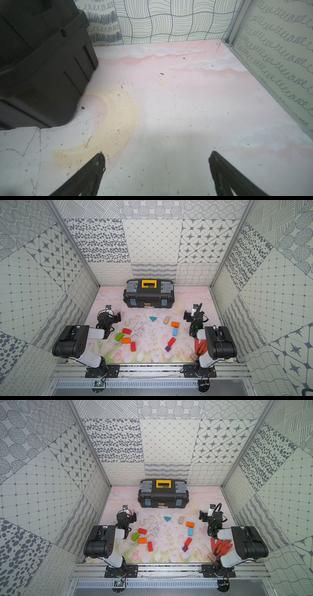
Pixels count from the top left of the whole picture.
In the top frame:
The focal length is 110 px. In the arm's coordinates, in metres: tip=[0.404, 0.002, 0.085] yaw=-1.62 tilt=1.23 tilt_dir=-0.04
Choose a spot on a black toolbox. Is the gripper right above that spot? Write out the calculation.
Black toolbox: pixel (42, 68)
Going straight down, the gripper lands at: (156, 176)
Offset right in the image ≈ -0.142 m
Offset up in the image ≈ 0.088 m
Image right, in the arm's axes = (cos(yaw), sin(yaw)) = (cos(-1.62), sin(-1.62)) = (-0.049, -0.999)
Image up, in the arm's axes = (-sin(yaw), cos(yaw)) = (0.999, -0.049)
Move = offset right · image right + offset up · image up = -0.142 · (-0.049, -0.999) + 0.088 · (0.999, -0.049) = (0.095, 0.138) m
Goal = tip + move = (0.404, 0.002) + (0.095, 0.138) = (0.499, 0.140) m
Length of the move = √(0.095² + 0.138²) = 0.168 m
Lined up (within 0.02 m)? 0.168 ≥ 0.02, so no
